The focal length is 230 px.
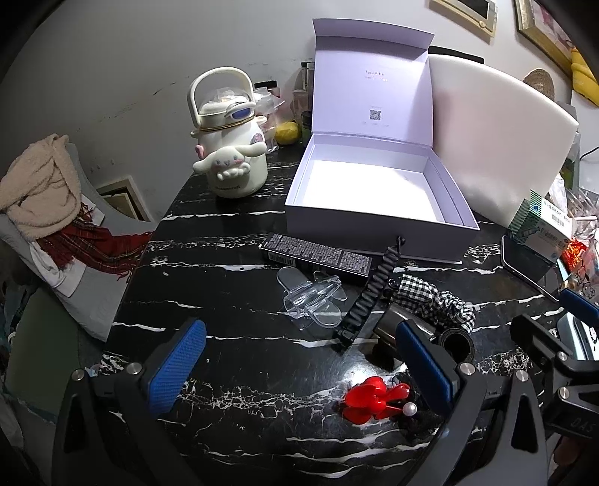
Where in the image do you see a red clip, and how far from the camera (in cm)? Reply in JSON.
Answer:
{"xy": [374, 403], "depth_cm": 13.2}

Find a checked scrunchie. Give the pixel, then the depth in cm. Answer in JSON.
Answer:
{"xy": [438, 301], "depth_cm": 17.8}

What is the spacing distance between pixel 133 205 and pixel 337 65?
89.6cm

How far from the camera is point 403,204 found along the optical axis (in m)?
0.32

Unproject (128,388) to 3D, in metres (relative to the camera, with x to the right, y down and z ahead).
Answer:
(-0.057, 0.045, 0.051)

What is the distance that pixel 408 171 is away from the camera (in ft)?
1.25

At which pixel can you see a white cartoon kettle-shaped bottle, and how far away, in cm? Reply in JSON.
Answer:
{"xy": [228, 149], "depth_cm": 26.1}

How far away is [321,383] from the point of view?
0.556 ft

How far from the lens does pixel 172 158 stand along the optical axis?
0.65m

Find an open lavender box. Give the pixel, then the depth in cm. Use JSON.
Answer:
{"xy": [374, 194], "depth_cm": 33.1}

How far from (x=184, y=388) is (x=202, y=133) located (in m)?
0.30

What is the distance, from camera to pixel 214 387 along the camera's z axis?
167mm

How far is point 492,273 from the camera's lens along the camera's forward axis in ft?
0.74

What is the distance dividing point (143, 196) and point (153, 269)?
71.3cm

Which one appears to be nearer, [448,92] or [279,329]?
[279,329]

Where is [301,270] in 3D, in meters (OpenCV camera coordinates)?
(0.003, 0.019, 0.248)

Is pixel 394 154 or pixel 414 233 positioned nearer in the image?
pixel 414 233

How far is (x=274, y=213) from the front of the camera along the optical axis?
317 millimetres

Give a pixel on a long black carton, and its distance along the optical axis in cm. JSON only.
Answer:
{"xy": [318, 257], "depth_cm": 23.5}

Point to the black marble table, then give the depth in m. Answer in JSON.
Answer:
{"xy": [243, 354], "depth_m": 0.189}

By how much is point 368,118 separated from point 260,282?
0.33 metres

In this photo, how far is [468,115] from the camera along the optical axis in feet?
0.79

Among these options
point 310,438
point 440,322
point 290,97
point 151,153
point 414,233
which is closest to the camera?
point 310,438
